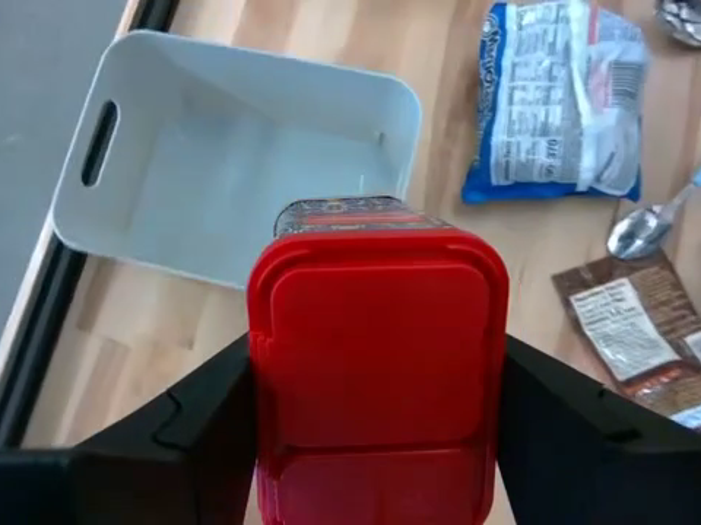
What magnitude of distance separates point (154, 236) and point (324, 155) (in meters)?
0.14

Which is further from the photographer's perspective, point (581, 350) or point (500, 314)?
point (581, 350)

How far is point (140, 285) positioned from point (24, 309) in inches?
3.22

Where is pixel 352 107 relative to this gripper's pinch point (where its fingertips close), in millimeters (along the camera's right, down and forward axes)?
(-3, -121, 198)

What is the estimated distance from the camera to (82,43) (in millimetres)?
1178

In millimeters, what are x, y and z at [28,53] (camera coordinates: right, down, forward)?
(-847, -551, 1189)

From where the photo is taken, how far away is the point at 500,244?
0.34 metres

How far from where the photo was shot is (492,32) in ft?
1.06

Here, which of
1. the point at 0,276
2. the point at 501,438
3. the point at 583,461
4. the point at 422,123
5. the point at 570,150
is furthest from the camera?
the point at 0,276

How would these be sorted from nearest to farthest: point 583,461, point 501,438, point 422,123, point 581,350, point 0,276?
point 583,461 < point 501,438 < point 581,350 < point 422,123 < point 0,276

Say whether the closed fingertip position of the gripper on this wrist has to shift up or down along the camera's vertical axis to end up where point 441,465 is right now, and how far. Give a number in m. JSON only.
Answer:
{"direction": "down", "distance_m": 0.018}

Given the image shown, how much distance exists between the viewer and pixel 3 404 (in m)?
0.31

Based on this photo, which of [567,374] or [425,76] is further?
[425,76]

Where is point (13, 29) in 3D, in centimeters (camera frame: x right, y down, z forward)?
(-90.1, -62.4, 120.8)

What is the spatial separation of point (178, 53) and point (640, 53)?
0.933 ft

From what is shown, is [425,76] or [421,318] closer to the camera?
[421,318]

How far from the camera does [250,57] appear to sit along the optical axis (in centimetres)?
27.9

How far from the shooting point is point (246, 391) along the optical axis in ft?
0.28

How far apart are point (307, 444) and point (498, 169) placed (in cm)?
26.9

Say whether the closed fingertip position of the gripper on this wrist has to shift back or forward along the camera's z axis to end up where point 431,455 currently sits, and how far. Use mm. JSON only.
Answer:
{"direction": "back", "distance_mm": 22}

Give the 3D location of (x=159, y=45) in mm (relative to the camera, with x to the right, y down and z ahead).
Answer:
(-117, -132, 282)

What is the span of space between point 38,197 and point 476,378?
135.7 centimetres

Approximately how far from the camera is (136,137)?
1.053 feet

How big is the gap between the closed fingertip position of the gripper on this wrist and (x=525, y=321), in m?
0.25

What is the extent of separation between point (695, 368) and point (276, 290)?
0.32 m

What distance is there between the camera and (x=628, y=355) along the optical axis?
12.29 inches

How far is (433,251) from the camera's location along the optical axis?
0.08 metres
